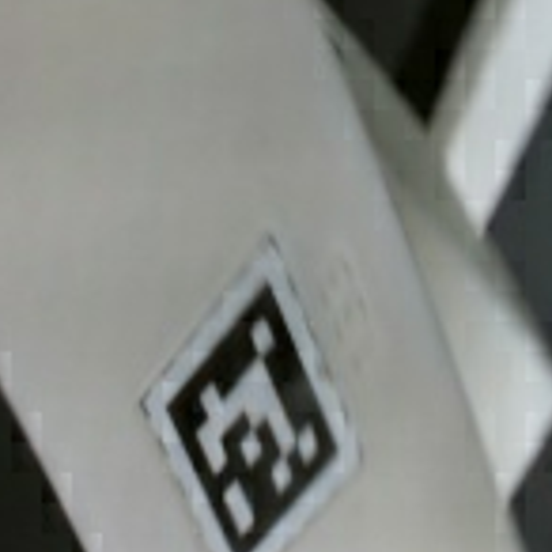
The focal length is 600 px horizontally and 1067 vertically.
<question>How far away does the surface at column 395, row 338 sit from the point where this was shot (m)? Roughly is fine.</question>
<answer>0.09 m</answer>
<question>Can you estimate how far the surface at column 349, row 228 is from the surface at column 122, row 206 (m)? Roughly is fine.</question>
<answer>0.03 m</answer>
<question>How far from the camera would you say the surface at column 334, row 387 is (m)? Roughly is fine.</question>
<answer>0.09 m</answer>
